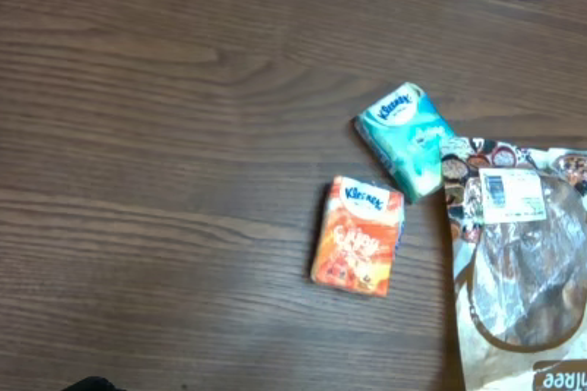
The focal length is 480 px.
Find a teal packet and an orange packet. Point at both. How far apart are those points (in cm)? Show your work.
Teal packet: pixel (401, 126), depth ≈ 33.8 cm
Orange packet: pixel (363, 221), depth ≈ 31.9 cm
Offset in the image plane ≈ 7.4 cm
Depth offset = 33.8 − 31.9 = 1.9 cm
Total distance = √(offset in the image plane² + depth offset²) = √(7.4² + 1.9²) = 7.6 cm
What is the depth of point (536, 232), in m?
0.343
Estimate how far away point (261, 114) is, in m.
0.345
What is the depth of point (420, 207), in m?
0.363
